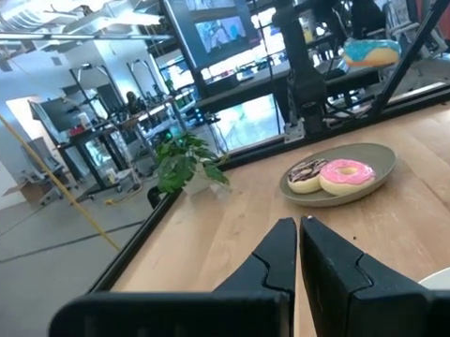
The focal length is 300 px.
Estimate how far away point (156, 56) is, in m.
4.27
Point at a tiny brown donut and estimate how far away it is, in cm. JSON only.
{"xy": [304, 174], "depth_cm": 52.2}
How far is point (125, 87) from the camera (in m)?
4.33
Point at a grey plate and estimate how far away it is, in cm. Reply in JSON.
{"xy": [370, 153], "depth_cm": 53.2}
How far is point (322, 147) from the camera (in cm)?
69.3
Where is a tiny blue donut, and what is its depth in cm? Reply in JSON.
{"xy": [368, 52], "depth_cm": 39.9}
